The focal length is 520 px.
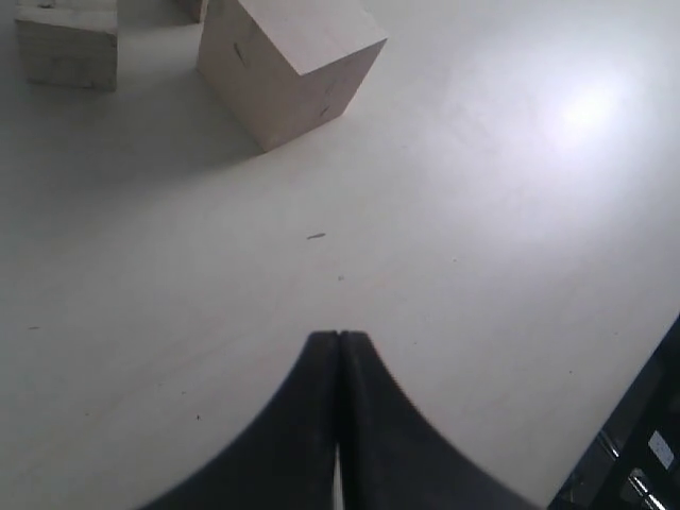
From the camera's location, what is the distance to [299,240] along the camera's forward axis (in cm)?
33.8

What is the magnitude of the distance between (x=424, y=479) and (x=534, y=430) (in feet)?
1.04

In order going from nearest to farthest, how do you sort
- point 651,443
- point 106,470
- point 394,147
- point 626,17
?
point 106,470 → point 394,147 → point 651,443 → point 626,17

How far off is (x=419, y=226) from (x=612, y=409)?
186 mm

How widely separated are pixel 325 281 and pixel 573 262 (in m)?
0.21

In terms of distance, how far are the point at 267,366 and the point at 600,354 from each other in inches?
9.93

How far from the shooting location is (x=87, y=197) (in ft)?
0.99

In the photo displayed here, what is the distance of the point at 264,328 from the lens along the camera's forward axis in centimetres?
30.4

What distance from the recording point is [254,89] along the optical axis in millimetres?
329

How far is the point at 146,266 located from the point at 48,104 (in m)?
0.12

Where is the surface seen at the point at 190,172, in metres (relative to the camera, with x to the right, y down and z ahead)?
(-0.093, -0.037, 0.331)

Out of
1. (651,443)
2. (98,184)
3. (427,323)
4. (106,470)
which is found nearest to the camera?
(106,470)

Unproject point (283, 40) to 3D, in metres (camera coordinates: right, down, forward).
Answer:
(-0.031, -0.108, 0.298)

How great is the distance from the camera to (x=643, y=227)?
47.1 cm

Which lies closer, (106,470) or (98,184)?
(106,470)

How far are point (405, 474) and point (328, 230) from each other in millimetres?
286

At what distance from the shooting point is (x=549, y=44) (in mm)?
545

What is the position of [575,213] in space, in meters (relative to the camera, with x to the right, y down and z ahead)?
(0.202, -0.016, 0.447)

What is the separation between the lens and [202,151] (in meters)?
0.34

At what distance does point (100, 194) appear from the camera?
11.95 inches

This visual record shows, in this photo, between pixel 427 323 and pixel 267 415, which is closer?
pixel 267 415

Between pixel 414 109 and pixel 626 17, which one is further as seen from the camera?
pixel 626 17

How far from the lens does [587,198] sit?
0.46 meters
